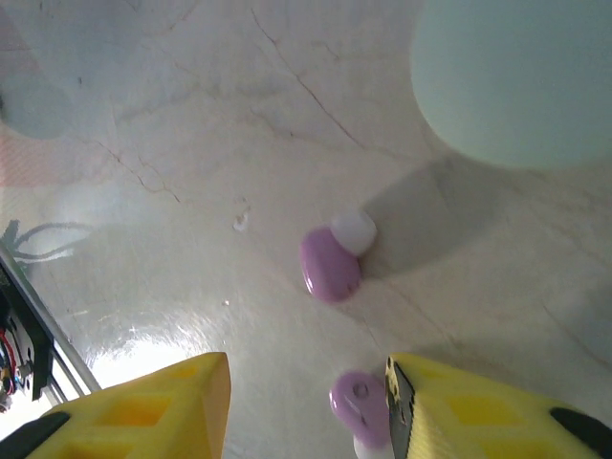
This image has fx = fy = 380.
Between point (260, 32) and point (108, 133), the one that comes first in depth is point (260, 32).
Straight-line distance, point (280, 337) to point (260, 32): 4.0 inches.
As the crow flies, point (142, 76) to point (330, 52) is 3.9 inches.
The real-world distance between point (108, 133) and point (138, 175) is approximately 1.3 inches.
In camera coordinates, point (330, 52) has a depth of 4.1 inches.
Measured from the camera, point (142, 76) is 6.4 inches away.
Point (280, 337) lies at roughly 5.2 inches from the camera.
